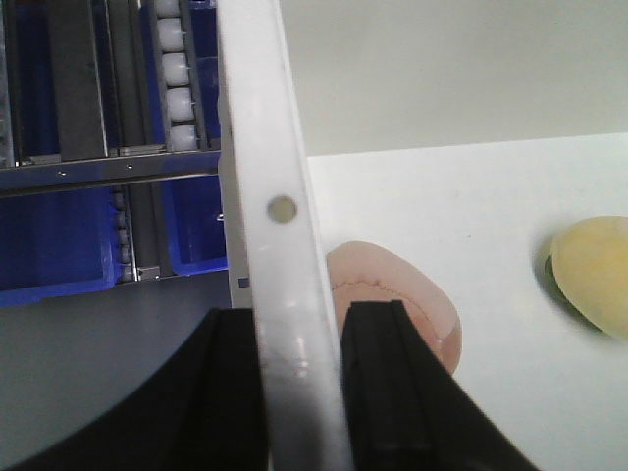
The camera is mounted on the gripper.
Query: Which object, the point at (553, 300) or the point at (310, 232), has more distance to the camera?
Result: Between the point at (553, 300) and the point at (310, 232), the greater distance from the camera belongs to the point at (553, 300).
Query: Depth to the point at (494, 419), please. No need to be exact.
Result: The camera is separated from the point at (494, 419) by 320 millimetres.
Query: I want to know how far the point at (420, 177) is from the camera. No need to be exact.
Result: In camera coordinates, the point at (420, 177) has a depth of 371 millimetres.
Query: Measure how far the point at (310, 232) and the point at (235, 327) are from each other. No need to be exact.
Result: The segment joining the point at (310, 232) and the point at (235, 327) has a length of 24 millimetres.
